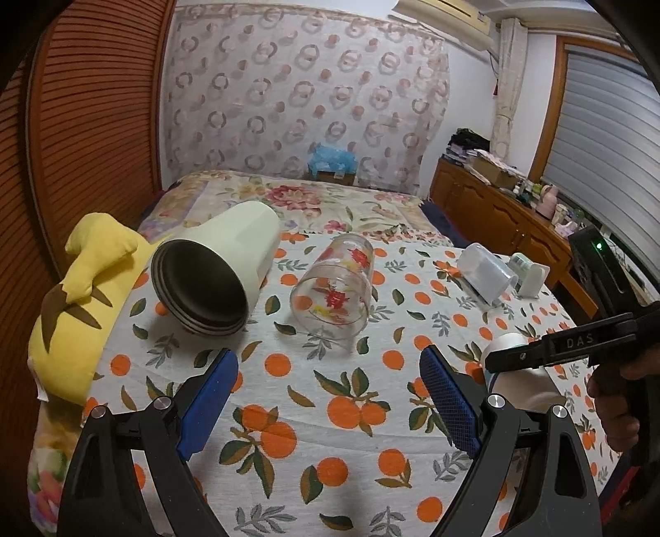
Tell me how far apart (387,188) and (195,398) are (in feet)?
7.448

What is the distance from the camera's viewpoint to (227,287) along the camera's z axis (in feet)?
0.765

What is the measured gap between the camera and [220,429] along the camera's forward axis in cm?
14.2

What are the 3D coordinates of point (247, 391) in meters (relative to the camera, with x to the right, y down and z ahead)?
(-0.062, 0.082, 0.170)

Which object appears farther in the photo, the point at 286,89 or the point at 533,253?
the point at 286,89

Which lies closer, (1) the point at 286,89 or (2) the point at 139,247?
(2) the point at 139,247

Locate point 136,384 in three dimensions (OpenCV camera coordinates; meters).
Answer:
(-0.153, 0.082, 0.145)

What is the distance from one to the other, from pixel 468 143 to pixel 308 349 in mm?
2235

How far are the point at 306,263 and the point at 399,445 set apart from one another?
0.223 metres

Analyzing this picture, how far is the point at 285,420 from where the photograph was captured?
6.24 inches

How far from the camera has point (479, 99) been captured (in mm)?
1598

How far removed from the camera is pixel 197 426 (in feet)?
0.221

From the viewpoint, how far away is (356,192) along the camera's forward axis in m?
1.363

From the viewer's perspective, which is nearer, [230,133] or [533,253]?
[533,253]

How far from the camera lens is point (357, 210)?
1.153 meters

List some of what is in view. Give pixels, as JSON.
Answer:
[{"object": "glass tumbler", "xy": [334, 287]}]

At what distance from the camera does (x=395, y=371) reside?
207 mm

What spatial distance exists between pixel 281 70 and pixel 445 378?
2117 mm
